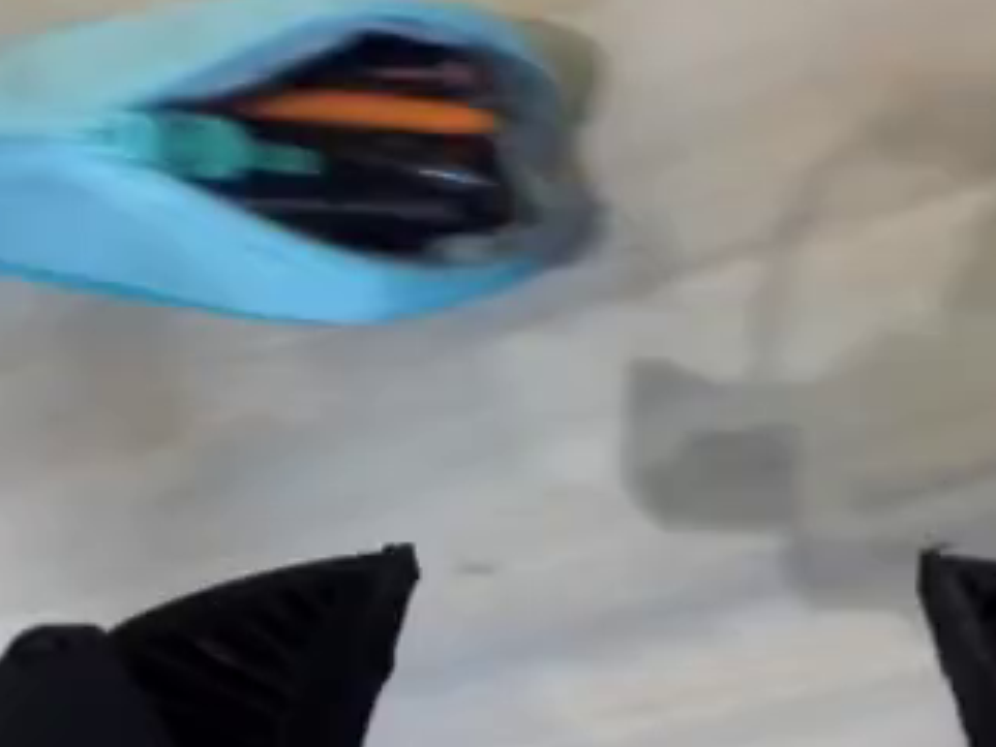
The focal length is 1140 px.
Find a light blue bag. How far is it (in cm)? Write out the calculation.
Location: (4, 153)
Edges: (189, 4), (189, 305)
Size in the image = 305 − 4 = 301 px
Real size ≈ 9.0 cm
Depth = focal length × real size / size in the image = 1140 × 9.0 / 301 = 34.1 cm
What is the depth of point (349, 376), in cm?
40.2
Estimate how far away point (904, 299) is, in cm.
36.3
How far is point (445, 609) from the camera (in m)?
0.411
